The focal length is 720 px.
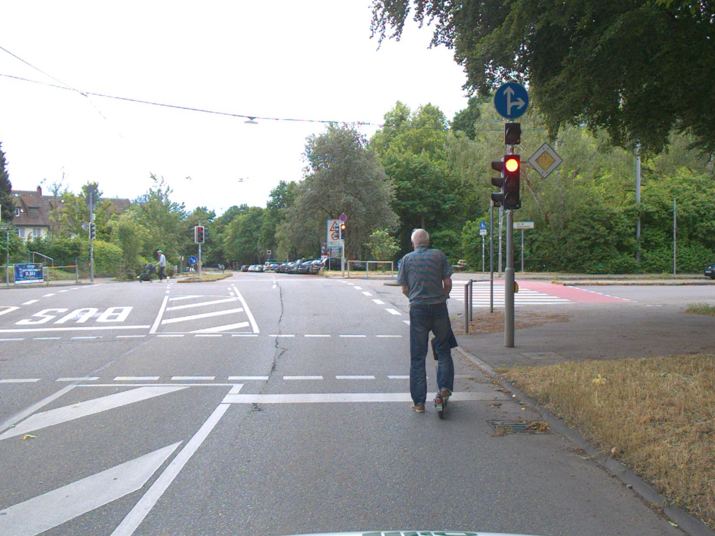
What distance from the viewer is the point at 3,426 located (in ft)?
22.1

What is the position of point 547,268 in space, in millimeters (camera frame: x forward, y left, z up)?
(44104, -11641, -39)

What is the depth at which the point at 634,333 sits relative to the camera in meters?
13.5

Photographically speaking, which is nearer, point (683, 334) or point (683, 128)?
point (683, 334)

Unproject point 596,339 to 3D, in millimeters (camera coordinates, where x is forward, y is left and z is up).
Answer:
(12762, -4245, -1208)

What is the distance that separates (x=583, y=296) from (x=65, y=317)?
17.1m

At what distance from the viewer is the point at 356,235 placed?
52425 mm

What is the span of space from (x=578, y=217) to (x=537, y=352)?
32644mm

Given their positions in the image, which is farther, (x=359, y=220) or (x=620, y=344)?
(x=359, y=220)

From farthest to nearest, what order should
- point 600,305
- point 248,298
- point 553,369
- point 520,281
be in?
1. point 520,281
2. point 248,298
3. point 600,305
4. point 553,369

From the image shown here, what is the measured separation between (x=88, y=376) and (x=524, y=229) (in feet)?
121

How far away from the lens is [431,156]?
7022 cm

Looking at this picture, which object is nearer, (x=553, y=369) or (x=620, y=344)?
(x=553, y=369)

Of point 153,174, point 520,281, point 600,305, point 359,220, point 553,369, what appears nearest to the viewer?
point 553,369

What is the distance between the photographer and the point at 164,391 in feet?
27.6

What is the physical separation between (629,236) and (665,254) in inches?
116

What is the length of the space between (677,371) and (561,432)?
6.09 feet

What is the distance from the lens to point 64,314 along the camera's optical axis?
1908 cm

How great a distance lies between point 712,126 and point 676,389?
42.0 ft

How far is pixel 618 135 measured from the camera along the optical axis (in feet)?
66.2

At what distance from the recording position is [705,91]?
16.1 meters

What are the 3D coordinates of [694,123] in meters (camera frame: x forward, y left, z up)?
(18.13, -8.56, 3.52)

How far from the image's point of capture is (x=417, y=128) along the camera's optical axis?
79.5 metres
